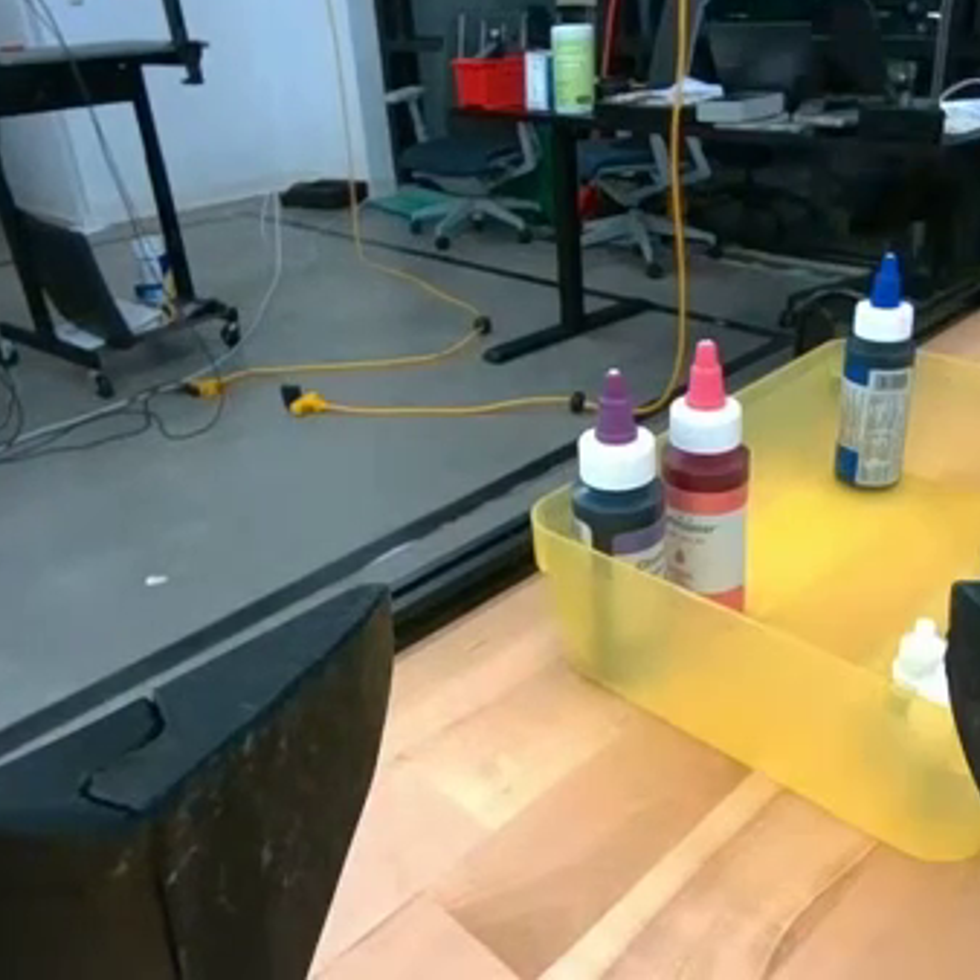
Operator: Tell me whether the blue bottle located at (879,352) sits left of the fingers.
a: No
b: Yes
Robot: a
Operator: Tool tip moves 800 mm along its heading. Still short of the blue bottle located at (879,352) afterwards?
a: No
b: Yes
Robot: a
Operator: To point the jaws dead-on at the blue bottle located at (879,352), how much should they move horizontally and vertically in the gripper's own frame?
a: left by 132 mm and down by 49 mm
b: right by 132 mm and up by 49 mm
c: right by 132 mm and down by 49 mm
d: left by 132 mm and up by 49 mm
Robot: c
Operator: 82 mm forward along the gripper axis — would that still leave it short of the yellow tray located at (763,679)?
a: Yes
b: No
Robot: a
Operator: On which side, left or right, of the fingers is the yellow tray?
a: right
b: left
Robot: a
